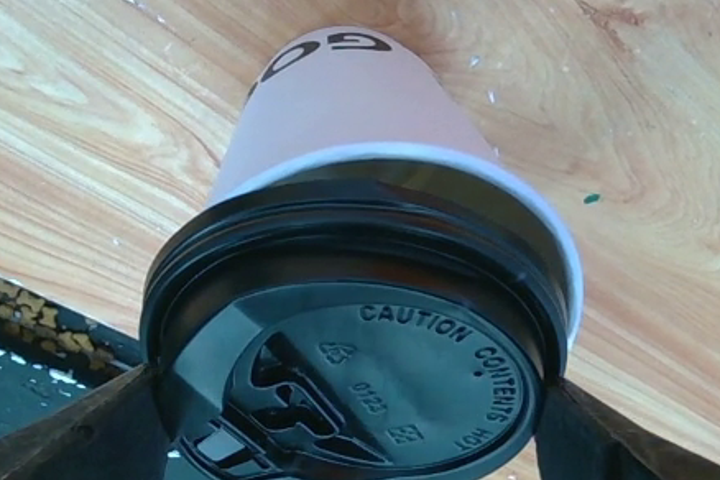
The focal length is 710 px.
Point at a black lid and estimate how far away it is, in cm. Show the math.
Position in the image: (354, 323)
Opposite edges: (154, 369), (565, 315)
Span in pixels = √((565 - 154)² + (369 - 315)²) = 415 px
True span ≈ 7.7 cm
Depth = focal length × true span / span in pixels = 710 × 7.7 / 415 = 13.2 cm
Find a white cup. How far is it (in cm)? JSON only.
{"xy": [349, 102], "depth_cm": 15.0}
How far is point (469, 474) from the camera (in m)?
0.149
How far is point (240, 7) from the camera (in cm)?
20.9
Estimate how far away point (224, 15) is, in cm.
21.0
